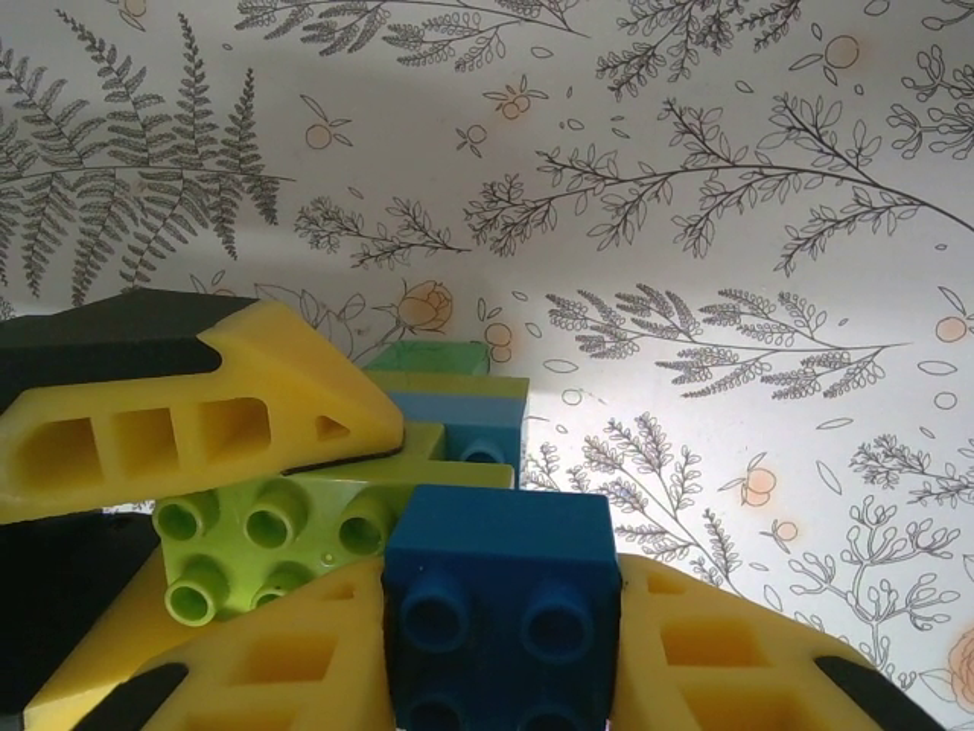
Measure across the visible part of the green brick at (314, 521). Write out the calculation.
Physical span: about 6.2 cm
Edges: (166, 568), (497, 464)
Span in the image = sqrt((497 - 166)^2 + (568 - 464)^2) = 347 px
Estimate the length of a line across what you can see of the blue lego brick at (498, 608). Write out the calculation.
Physical span: about 3.1 cm
Edges: (387, 608), (620, 608)
Span in the image = 620 - 387 = 233 px
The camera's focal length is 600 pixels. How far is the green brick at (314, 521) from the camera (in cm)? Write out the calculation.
Distance from the camera = focal length * physical span / span in the image = 600 * 6.2 / 347 = 10.7 cm
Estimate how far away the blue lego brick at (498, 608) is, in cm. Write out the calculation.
Distance from the camera = focal length * physical span / span in the image = 600 * 3.1 / 233 = 8.0 cm
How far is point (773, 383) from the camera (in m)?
0.19
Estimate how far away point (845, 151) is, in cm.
17.5
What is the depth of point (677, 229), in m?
0.19
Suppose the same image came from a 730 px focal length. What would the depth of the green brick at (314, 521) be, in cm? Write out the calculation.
Distance from the camera = focal length * physical span / span in the image = 730 * 6.2 / 347 = 13.0 cm
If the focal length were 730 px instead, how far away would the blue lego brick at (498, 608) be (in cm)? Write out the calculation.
Distance from the camera = focal length * physical span / span in the image = 730 * 3.1 / 233 = 9.7 cm
